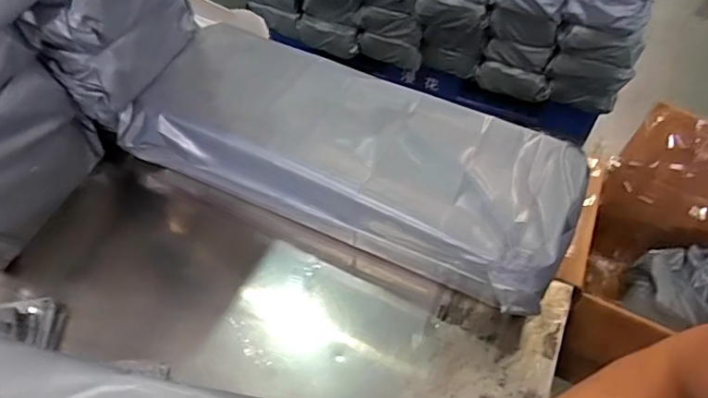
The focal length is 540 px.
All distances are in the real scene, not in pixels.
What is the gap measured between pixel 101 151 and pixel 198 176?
15.3cm

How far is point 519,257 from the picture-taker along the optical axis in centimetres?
59.5

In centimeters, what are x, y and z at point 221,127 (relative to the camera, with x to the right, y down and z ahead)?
(-17.7, -9.5, 73.1)

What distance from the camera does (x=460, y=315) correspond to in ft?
2.224

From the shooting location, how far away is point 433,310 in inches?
28.11

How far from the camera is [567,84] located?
6.144 ft

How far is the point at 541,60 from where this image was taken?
6.052 feet

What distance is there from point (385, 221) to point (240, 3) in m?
1.643

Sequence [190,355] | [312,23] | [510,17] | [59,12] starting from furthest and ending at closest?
[312,23] > [510,17] > [190,355] > [59,12]

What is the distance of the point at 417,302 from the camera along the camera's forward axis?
0.727 metres

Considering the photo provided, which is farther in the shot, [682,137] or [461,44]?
[461,44]

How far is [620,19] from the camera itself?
165.4 cm

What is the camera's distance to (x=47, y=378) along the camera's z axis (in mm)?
503

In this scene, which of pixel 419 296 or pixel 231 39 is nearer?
pixel 419 296

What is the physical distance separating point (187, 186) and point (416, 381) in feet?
1.442

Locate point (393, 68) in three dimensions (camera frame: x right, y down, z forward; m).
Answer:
(0.148, -0.492, 2.049)

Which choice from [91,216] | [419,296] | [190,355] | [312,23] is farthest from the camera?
[312,23]

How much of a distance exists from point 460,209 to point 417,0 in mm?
1340

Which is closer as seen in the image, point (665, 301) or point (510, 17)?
point (665, 301)

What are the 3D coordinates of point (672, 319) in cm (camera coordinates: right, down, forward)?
(44.7, 16.9, 75.5)

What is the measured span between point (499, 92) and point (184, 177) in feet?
4.895

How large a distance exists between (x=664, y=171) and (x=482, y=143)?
332mm

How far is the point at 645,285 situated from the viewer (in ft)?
2.649
